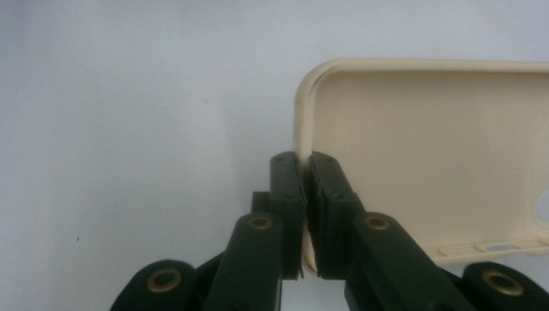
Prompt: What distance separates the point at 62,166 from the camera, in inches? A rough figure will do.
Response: 7 in

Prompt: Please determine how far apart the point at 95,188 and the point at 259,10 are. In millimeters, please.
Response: 159 mm

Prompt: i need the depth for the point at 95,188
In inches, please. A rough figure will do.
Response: 7 in

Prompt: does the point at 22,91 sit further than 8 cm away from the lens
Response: yes

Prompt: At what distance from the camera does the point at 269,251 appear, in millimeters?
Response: 57 mm

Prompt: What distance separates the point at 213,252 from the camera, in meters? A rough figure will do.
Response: 0.16 m

